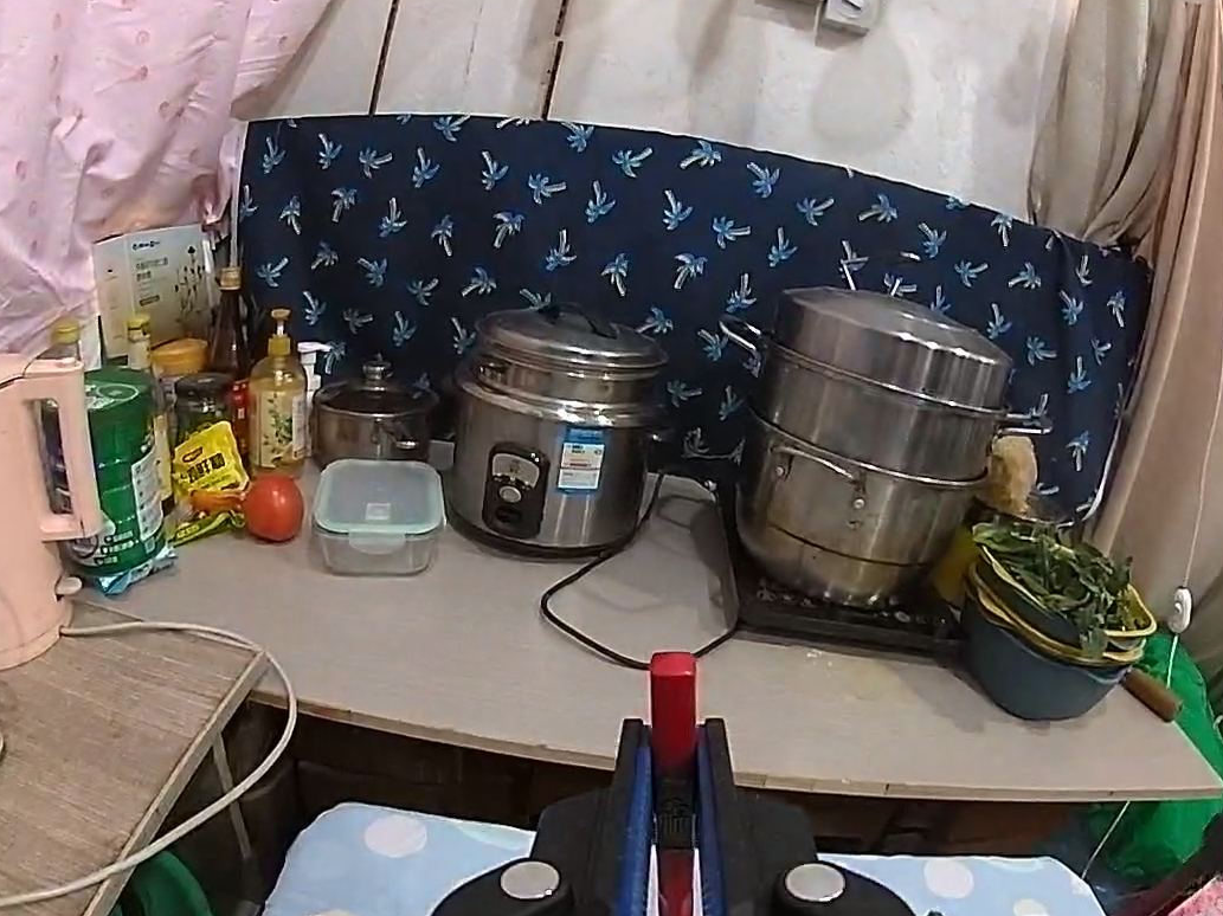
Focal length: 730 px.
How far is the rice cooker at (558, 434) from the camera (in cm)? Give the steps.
Actual span ≈ 22.2 cm
Opposite edges: (457, 421), (646, 447)
Span in pixels = sqrt((646 - 457)^2 + (447 - 421)^2) = 191 px
Distance = focal length * actual span / span in pixels = 730 * 22.2 / 191 = 84.8 cm
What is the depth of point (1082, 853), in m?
0.882
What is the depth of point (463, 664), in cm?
65.2
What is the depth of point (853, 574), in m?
0.779
